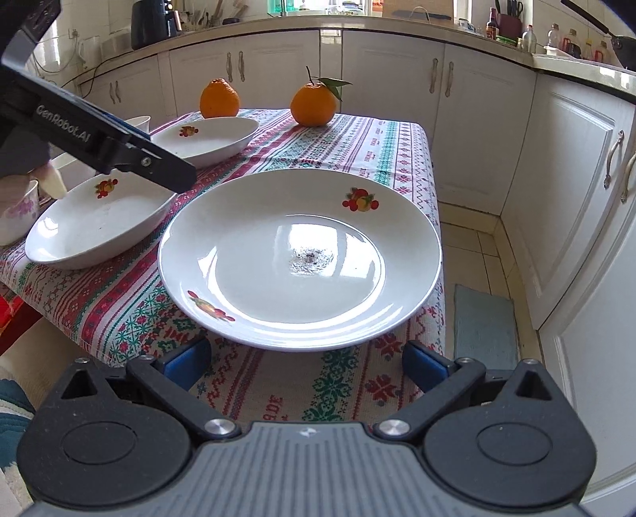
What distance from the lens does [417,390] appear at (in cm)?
13.5

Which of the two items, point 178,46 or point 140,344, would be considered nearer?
point 140,344

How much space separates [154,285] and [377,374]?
15.9 centimetres

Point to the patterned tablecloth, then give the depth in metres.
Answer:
[350,151], 0.383 metres

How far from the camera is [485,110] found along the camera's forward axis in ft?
2.76

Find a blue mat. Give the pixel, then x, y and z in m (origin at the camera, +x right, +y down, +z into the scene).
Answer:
(483, 326), at (0.551, 0.167, 0.802)

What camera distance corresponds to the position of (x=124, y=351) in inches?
5.90

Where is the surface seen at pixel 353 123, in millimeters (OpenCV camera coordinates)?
(86, -280, 502)

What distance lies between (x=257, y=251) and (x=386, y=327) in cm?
11.9

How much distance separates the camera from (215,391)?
0.14 m

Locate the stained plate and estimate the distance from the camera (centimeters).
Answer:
(298, 259), 20.6 centimeters

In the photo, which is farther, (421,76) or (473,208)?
(473,208)

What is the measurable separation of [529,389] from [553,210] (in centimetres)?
89.7

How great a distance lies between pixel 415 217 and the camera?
203mm

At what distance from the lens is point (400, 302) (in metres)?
0.15

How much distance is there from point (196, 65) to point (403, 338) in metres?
1.43

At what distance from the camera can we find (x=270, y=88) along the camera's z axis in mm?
1058

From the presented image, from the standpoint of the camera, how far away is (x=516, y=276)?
0.86m

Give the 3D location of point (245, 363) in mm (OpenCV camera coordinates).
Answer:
(-33, 47, 148)
